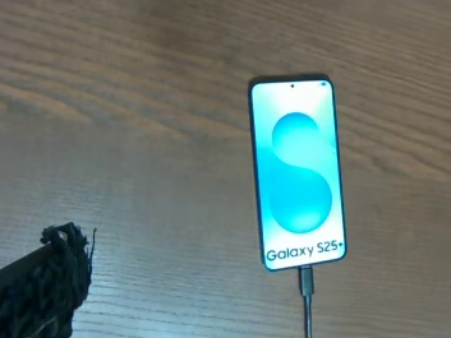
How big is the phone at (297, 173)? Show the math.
Actual span ≈ 16.1 cm
Edge pixels: (290, 76), (304, 264)
Apparent span = √((304 - 290)² + (264 - 76)²) = 189 px
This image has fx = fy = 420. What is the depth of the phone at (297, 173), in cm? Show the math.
Depth = focal length × actual span / apparent span = 420 × 16.1 / 189 = 35.8 cm
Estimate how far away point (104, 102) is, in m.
0.321
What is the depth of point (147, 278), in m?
0.323
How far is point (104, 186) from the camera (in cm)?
31.8
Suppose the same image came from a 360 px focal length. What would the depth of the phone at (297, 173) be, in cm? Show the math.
Depth = focal length × actual span / apparent span = 360 × 16.1 / 189 = 30.7 cm
